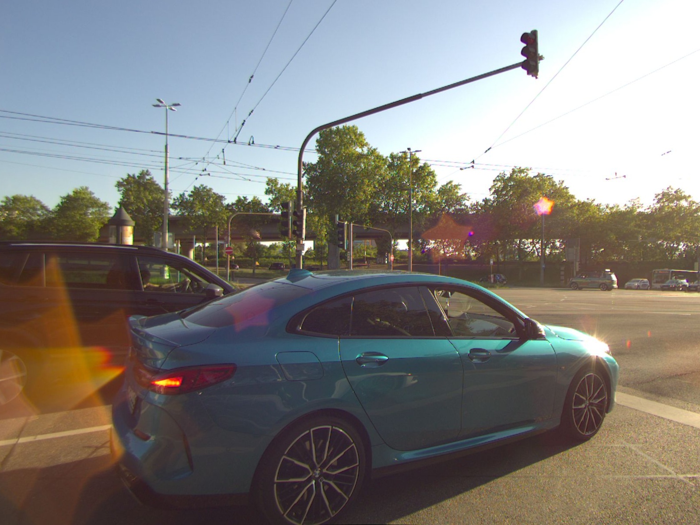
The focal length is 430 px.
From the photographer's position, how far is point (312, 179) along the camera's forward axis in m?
49.7

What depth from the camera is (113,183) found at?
226 feet

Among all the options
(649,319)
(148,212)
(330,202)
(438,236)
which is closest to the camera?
(649,319)

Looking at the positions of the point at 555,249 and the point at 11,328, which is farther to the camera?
the point at 555,249

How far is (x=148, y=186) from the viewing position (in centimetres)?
7316

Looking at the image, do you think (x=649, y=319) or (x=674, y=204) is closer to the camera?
(x=649, y=319)

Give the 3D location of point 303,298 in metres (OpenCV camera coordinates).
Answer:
(-0.28, 0.21, 2.65)

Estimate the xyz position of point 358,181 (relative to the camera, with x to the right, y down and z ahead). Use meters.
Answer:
(0.94, -8.23, 45.59)

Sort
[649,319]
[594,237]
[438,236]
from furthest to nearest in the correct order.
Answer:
[438,236]
[594,237]
[649,319]

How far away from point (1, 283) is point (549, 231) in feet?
225

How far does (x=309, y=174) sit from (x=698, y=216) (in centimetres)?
7260

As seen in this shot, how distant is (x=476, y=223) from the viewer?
240ft

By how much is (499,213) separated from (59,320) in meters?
72.5

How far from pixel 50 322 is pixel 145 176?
7275 centimetres

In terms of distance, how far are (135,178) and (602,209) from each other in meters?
77.8

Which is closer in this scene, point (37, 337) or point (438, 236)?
point (37, 337)

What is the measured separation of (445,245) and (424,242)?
5.19m

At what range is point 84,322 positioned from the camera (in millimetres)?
4695

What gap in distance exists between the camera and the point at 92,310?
4.72 metres

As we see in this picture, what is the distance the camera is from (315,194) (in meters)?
48.7

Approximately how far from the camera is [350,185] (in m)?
46.6

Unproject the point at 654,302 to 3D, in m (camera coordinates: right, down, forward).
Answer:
(14.75, 1.84, 20.14)

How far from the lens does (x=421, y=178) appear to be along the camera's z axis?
52.9 meters
